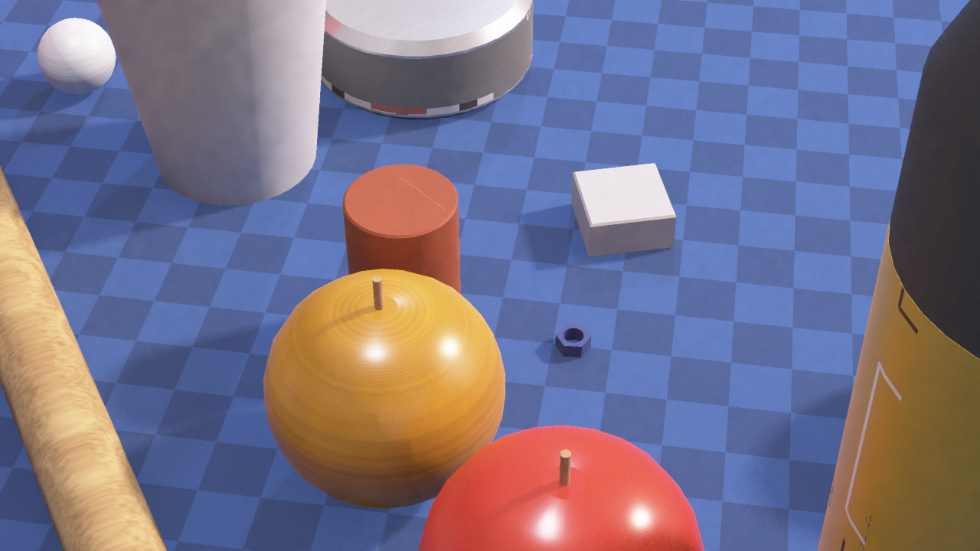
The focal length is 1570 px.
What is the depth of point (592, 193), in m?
0.525
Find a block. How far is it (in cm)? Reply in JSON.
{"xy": [622, 210], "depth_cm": 51.9}
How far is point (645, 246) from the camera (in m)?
0.523
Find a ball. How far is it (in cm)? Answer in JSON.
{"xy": [76, 56], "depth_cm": 57.4}
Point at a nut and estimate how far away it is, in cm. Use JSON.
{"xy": [573, 334], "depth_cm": 49.3}
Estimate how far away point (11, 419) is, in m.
0.471
